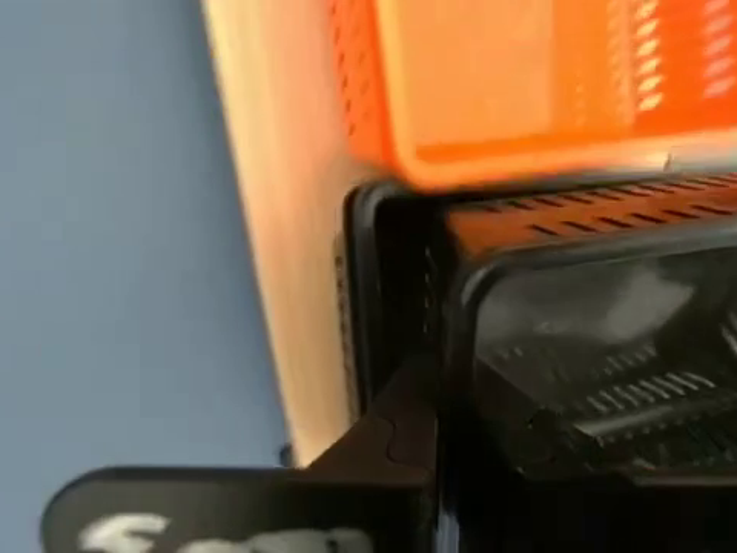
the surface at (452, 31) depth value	7 inches
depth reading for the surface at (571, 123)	8 inches
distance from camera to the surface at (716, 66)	7 inches
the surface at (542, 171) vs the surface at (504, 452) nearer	the surface at (504, 452)
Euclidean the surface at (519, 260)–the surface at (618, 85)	6 inches
